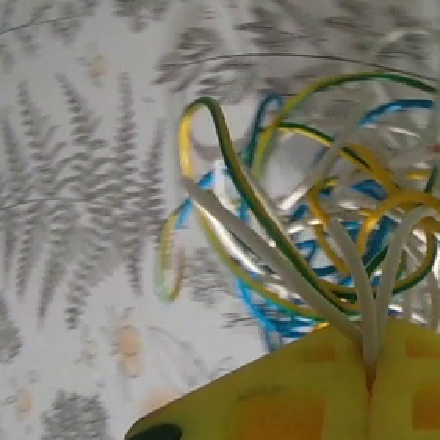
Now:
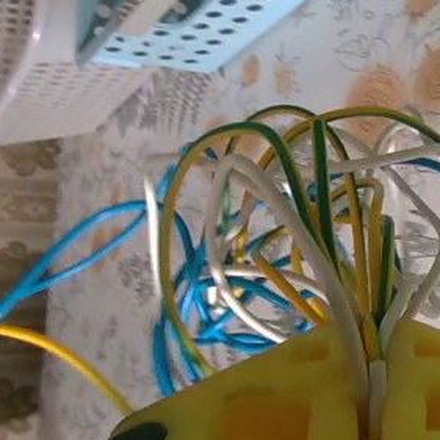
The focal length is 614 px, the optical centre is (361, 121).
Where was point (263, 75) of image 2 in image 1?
out of view
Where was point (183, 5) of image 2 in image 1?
out of view
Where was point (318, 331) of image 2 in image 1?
on the gripper
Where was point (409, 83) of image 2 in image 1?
out of view
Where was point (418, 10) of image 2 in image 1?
out of view
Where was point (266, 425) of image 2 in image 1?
on the gripper
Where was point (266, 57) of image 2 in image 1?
out of view
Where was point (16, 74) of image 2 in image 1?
out of view
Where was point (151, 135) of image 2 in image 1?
out of view
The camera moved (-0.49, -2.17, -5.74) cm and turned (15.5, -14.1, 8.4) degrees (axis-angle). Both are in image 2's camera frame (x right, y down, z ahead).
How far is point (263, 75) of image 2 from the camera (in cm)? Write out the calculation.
Same point in image 1: out of view, so can't triangulate
Depth ≈ 34.6 cm
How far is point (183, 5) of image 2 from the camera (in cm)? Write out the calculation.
Same point in image 1: out of view, so can't triangulate
Depth ≈ 30.9 cm
